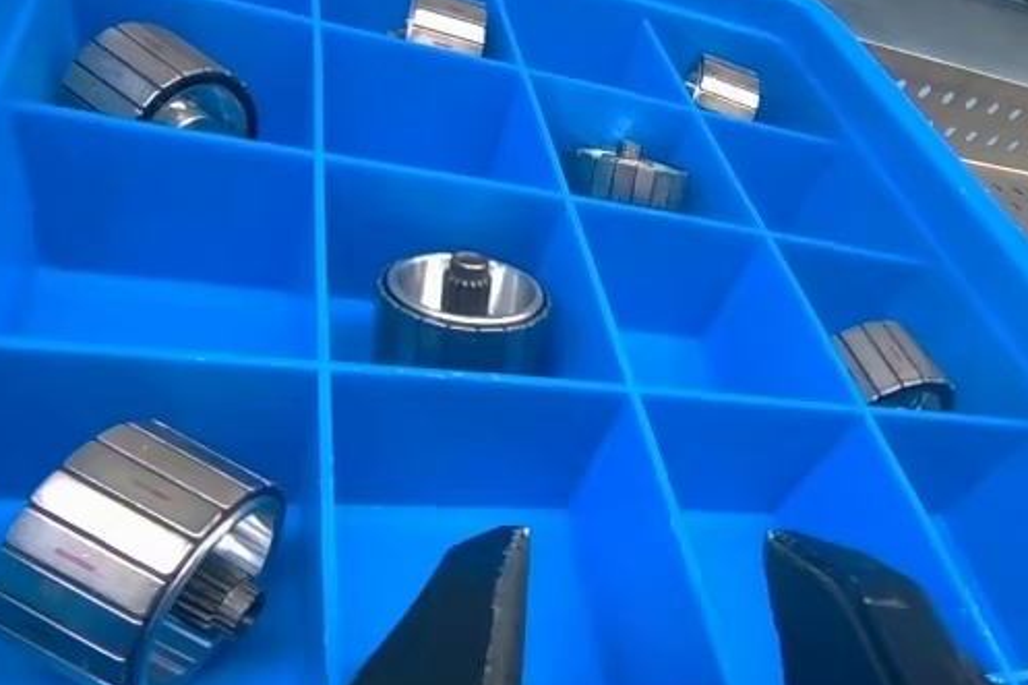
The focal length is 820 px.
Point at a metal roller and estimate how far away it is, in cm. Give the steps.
Location: (129, 561)
Opposite edges: (71, 677), (207, 449)
Apparent size = sqrt((207 - 71)^2 + (677 - 449)^2) = 265 px
True size ≈ 3.5 cm
Depth = focal length * true size / apparent size = 820 * 3.5 / 265 = 10.8 cm
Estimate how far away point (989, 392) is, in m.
0.192
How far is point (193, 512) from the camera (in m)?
0.111
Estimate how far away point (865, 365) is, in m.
0.186
